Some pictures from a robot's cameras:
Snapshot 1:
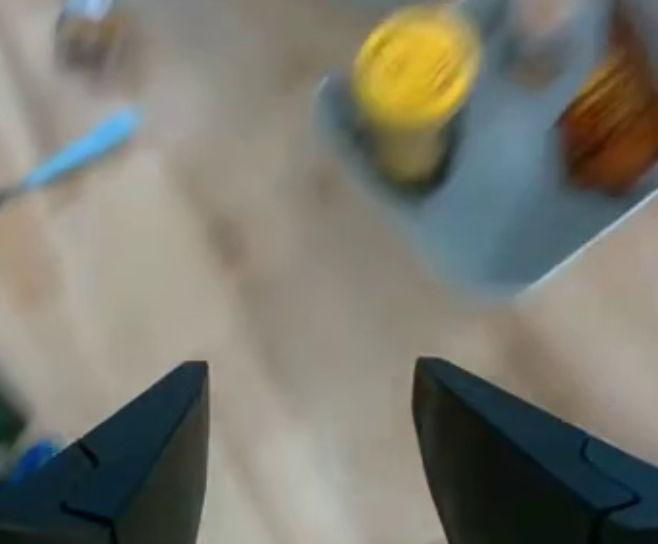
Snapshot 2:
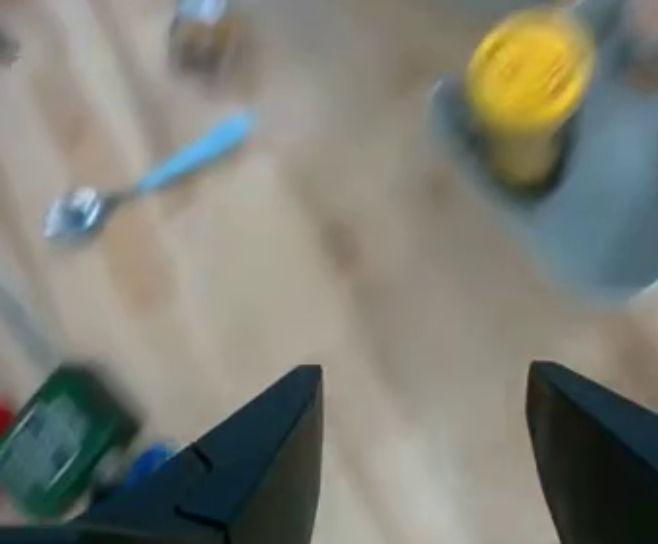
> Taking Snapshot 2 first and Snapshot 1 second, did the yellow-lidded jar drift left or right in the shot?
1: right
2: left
2
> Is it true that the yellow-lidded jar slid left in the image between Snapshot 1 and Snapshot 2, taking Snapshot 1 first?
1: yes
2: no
2
